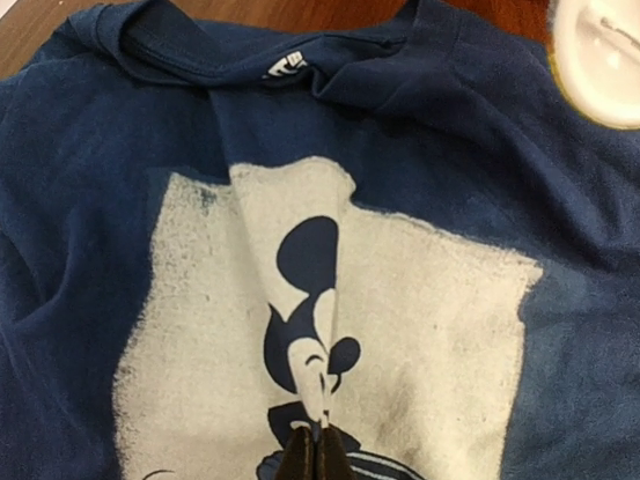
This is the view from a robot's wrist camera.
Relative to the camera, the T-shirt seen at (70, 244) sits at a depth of 12.1 cm.
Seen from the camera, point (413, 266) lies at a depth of 13.4 cm.
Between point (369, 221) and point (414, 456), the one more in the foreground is point (414, 456).
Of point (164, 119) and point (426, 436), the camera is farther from point (164, 119).
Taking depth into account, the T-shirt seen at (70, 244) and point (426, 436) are 13.6 cm apart.
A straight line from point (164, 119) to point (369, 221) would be 9.6 cm long.
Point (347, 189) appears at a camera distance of 14.0 cm.
